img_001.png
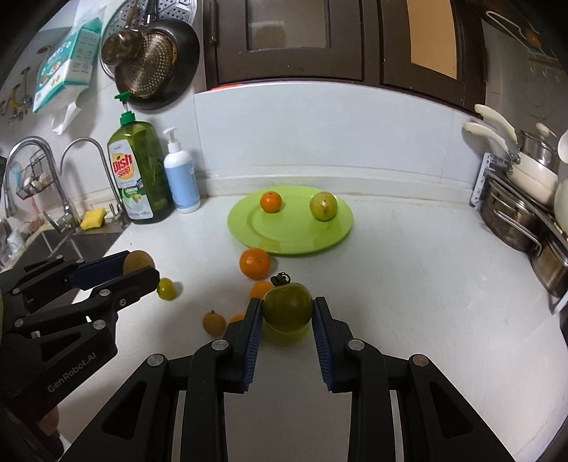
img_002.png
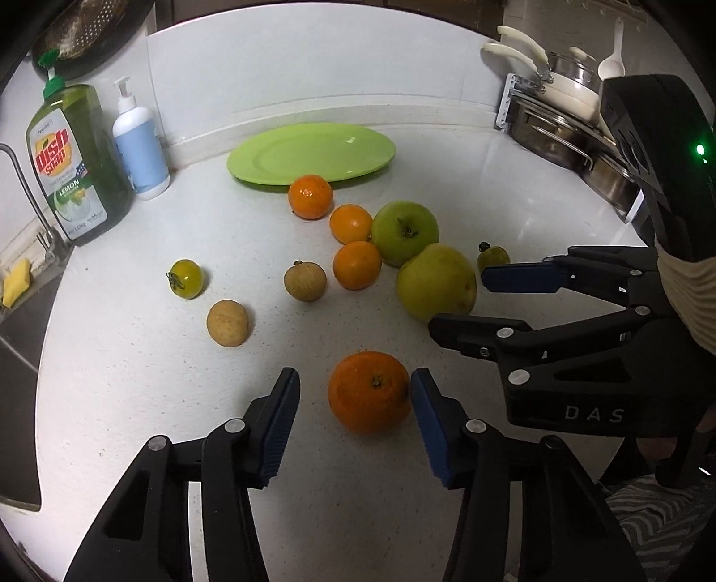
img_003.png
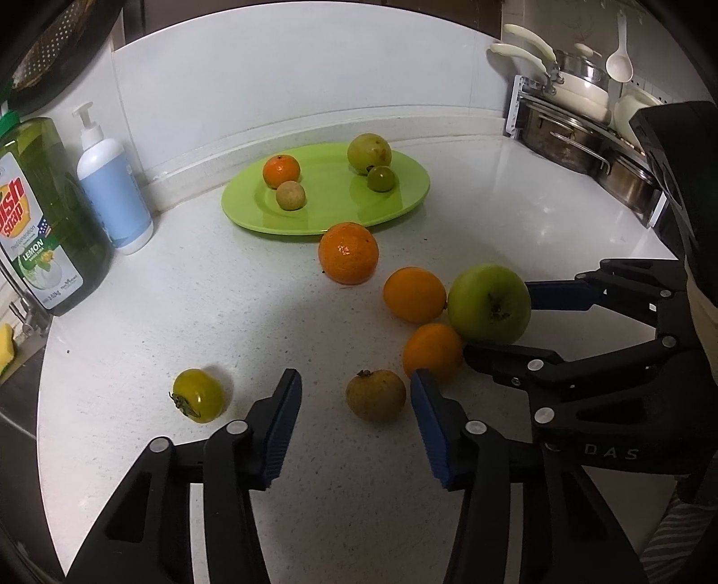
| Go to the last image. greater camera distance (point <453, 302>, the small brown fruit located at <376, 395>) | point <453, 302> |
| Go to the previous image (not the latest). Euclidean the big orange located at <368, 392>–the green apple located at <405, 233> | 114 millimeters |
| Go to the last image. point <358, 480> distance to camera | 113 millimeters |
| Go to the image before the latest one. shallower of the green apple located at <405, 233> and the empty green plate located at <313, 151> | the green apple |
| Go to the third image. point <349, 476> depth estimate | 114 millimeters |
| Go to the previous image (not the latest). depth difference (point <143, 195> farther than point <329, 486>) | 162 millimeters |
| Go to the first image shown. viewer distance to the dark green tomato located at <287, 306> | 108 millimeters |
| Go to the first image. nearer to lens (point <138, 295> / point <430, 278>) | point <138, 295> |
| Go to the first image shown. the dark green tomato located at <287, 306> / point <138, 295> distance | 93 millimeters |
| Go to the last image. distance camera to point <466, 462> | 63 millimeters |
